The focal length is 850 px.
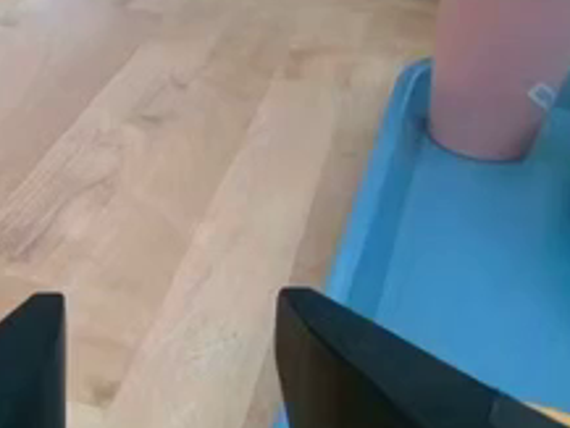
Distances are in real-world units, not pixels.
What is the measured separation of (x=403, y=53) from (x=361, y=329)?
55.0cm

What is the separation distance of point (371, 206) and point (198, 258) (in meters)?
0.081

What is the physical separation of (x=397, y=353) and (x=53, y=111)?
0.437 meters

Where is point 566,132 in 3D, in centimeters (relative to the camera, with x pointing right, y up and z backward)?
(15.9, 4.9, -54.6)

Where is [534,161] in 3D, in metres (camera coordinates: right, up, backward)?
(0.133, 0.030, -0.513)

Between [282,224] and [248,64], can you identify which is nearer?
[282,224]

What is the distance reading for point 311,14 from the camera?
2.212 ft

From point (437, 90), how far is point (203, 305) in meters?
0.206

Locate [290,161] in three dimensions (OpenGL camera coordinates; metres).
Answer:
(0.001, 0.029, -0.484)

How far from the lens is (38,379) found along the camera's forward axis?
8.0 cm

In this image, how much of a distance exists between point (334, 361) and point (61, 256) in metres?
0.312

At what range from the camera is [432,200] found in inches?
18.19

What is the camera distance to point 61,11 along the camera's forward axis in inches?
24.66

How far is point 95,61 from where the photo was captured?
0.558 metres

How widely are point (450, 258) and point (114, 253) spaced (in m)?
0.156

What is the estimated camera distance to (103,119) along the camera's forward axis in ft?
1.628

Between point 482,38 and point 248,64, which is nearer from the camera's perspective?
point 482,38

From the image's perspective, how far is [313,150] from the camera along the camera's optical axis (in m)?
0.496

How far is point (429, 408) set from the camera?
0.078m

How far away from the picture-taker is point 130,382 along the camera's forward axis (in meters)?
0.327
